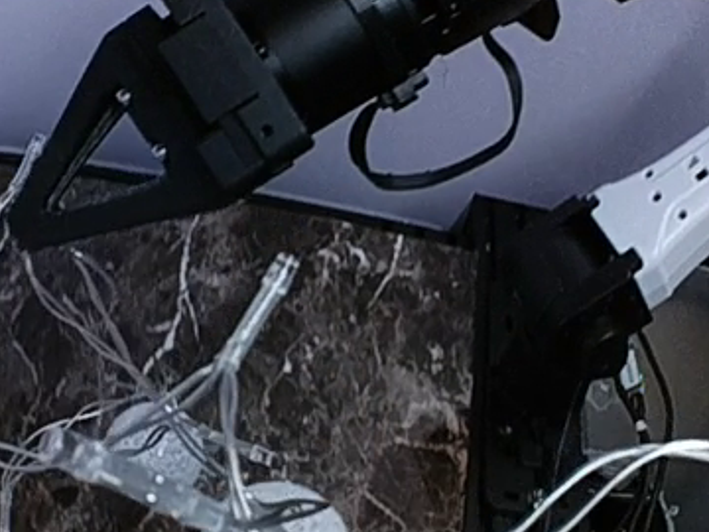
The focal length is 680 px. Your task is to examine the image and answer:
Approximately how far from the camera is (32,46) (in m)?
0.565

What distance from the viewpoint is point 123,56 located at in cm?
18.5

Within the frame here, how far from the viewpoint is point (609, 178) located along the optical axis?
601 mm

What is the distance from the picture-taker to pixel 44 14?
0.543 m

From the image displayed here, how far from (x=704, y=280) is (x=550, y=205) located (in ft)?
0.552

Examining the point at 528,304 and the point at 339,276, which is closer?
the point at 528,304

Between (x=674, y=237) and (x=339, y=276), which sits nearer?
(x=674, y=237)

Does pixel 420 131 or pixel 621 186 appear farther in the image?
pixel 420 131

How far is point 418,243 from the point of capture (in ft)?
1.860

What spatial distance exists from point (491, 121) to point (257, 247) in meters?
0.230

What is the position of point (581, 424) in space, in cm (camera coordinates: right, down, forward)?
(16.1, 10.8, 44.8)

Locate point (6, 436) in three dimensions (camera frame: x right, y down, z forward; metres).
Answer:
(-0.221, 0.106, 0.381)

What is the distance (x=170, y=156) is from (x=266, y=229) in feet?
1.177

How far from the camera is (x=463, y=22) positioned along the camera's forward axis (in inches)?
7.63

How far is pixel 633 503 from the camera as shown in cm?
41.6

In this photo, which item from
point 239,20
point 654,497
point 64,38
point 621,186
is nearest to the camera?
point 239,20

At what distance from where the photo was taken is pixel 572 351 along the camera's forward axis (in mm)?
363

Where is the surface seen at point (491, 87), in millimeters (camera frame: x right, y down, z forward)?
(117, -151, 554)

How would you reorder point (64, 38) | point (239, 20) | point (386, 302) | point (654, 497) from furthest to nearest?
1. point (64, 38)
2. point (386, 302)
3. point (654, 497)
4. point (239, 20)

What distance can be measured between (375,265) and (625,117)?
0.851 feet

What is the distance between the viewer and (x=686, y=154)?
36.2 centimetres

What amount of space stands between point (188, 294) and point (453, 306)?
0.666 ft

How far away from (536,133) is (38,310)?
43.8 cm
